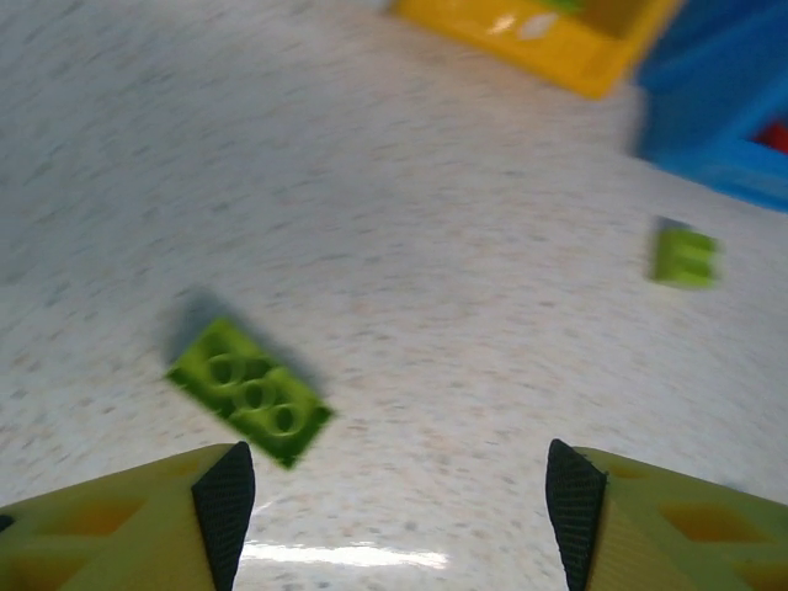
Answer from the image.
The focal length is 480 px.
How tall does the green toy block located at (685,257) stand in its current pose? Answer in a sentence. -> The green toy block located at (685,257) stands 20 mm high.
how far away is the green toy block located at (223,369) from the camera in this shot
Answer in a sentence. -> Relative to the camera, the green toy block located at (223,369) sits at a depth of 188 mm.
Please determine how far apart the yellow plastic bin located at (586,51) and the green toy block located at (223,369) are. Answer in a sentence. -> distance from the yellow plastic bin located at (586,51) to the green toy block located at (223,369) is roughly 225 mm
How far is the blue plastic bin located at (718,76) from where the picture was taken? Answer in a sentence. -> The blue plastic bin located at (718,76) appears at a camera distance of 249 mm.
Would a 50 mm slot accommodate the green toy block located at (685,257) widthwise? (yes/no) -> Yes.
